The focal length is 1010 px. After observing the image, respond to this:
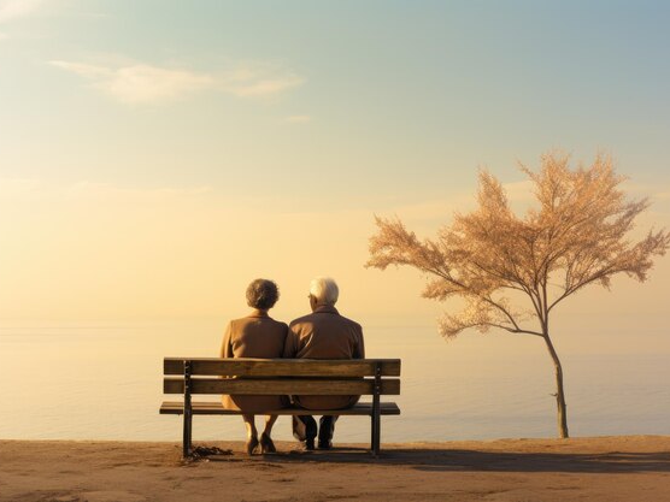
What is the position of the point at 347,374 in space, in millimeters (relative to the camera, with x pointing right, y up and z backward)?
(147, -1442, -11722)

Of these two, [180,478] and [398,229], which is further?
[398,229]

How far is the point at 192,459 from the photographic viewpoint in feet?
38.3

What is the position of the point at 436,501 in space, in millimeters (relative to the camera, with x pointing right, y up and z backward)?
(930, -2289, -9225)

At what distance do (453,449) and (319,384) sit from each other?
9.17 feet

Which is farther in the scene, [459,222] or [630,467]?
[459,222]

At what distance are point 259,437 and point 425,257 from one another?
39.1 feet

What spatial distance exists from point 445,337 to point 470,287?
4.71 feet

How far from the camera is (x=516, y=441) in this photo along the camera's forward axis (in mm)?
15581

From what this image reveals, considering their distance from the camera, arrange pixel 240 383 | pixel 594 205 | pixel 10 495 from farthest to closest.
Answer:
pixel 594 205 > pixel 240 383 > pixel 10 495

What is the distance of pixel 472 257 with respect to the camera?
24190 millimetres

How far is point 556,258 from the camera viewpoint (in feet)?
79.2

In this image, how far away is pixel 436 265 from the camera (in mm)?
24413

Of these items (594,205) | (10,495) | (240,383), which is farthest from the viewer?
(594,205)

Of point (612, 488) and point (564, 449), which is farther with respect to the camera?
point (564, 449)

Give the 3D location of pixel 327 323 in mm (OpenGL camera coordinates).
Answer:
(-94, -865, -12062)

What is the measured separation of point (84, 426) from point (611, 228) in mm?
44585

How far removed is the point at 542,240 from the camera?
23948 millimetres

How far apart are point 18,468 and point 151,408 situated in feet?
230

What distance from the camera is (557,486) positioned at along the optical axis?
33.3 feet

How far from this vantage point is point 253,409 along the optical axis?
11.8 meters

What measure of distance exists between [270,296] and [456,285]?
43.3 feet

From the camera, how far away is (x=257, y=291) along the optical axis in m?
12.0
